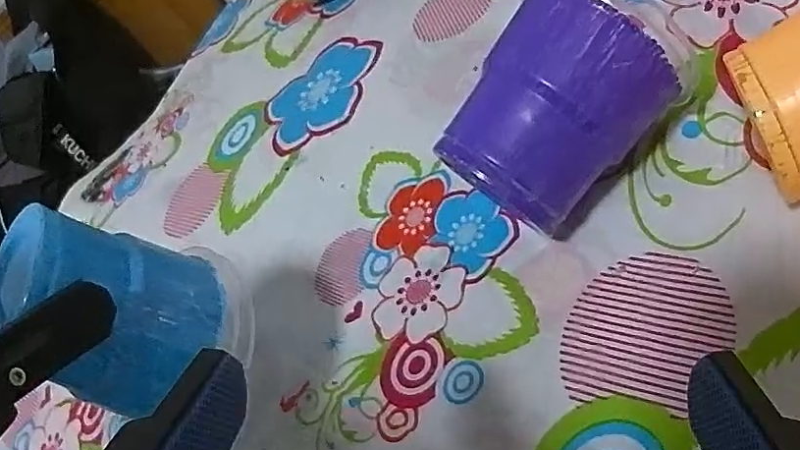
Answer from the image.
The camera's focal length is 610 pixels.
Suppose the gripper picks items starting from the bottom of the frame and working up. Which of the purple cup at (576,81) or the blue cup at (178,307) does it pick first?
The blue cup.
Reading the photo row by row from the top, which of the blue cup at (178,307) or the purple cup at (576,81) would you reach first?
The purple cup.
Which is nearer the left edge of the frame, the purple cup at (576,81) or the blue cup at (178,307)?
The blue cup.
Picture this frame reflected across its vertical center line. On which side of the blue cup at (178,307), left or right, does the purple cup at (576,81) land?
Left.
